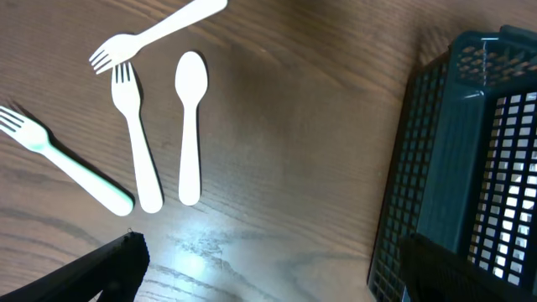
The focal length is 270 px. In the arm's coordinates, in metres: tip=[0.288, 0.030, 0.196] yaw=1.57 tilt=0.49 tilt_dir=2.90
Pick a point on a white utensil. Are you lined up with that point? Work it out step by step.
White utensil: pixel (21, 128)
Where the gripper would land: (246, 185)
Gap right in the image: about -0.230 m
Gap up in the image: about 0.059 m
Image right, in the arm's axes = (cos(yaw), sin(yaw)) = (cos(1.57), sin(1.57)) = (0.001, 1.000)
Image up, in the arm's axes = (-sin(yaw), cos(yaw)) = (-1.000, 0.001)
Move = gap right * image right + gap up * image up = -0.230 * (0.001, 1.000) + 0.059 * (-1.000, 0.001) = (-0.059, -0.230) m
Target = tip + move = (0.288, 0.030) + (-0.059, -0.230) = (0.229, -0.200) m
Length of the move = sqrt((-0.059)^2 + (-0.230)^2) = 0.237 m
Lined up (within 0.02 m)? 0.237 >= 0.02, so no
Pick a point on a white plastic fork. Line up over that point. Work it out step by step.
White plastic fork: pixel (126, 93)
Where the gripper would land: (246, 185)
Gap right in the image: about -0.127 m
Gap up in the image: about 0.098 m
Image right, in the arm's axes = (cos(yaw), sin(yaw)) = (cos(1.57), sin(1.57)) = (0.001, 1.000)
Image up, in the arm's axes = (-sin(yaw), cos(yaw)) = (-1.000, 0.001)
Move = gap right * image right + gap up * image up = -0.127 * (0.001, 1.000) + 0.098 * (-1.000, 0.001) = (-0.098, -0.127) m
Target = tip + move = (0.288, 0.030) + (-0.098, -0.127) = (0.190, -0.097) m
Length of the move = sqrt((-0.098)^2 + (-0.127)^2) = 0.160 m
Already lined up (within 0.02 m)? 0.160 >= 0.02, so no
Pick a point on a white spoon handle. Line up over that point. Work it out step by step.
White spoon handle: pixel (189, 169)
Where the gripper would land: (246, 185)
Gap right in the image: about -0.062 m
Gap up in the image: about 0.018 m
Image right, in the arm's axes = (cos(yaw), sin(yaw)) = (cos(1.57), sin(1.57)) = (0.001, 1.000)
Image up, in the arm's axes = (-sin(yaw), cos(yaw)) = (-1.000, 0.001)
Move = gap right * image right + gap up * image up = -0.062 * (0.001, 1.000) + 0.018 * (-1.000, 0.001) = (-0.018, -0.062) m
Target = tip + move = (0.288, 0.030) + (-0.018, -0.062) = (0.270, -0.032) m
Length of the move = sqrt((-0.018)^2 + (-0.062)^2) = 0.065 m
Already lined up (within 0.02 m)? 0.065 >= 0.02, so no
